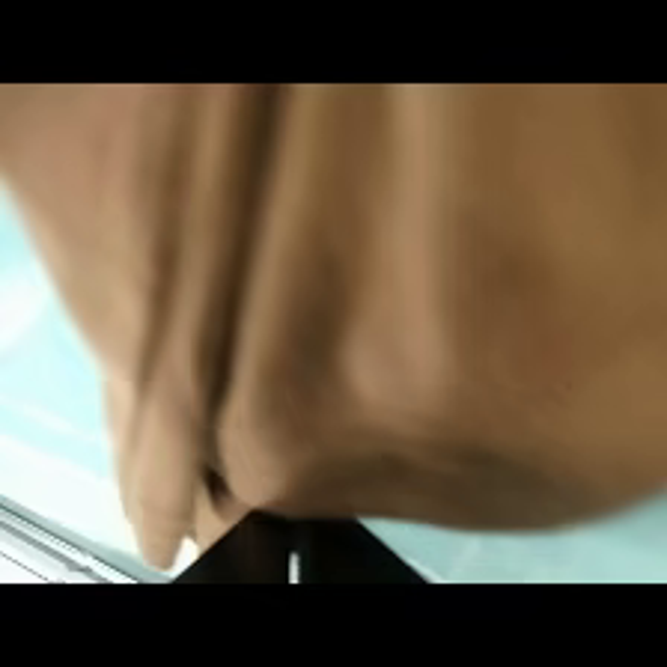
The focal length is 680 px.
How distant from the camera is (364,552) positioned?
0.474 ft

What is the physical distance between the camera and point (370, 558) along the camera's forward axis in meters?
0.142

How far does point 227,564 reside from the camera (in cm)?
13.8

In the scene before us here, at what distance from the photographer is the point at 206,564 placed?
13.8 centimetres
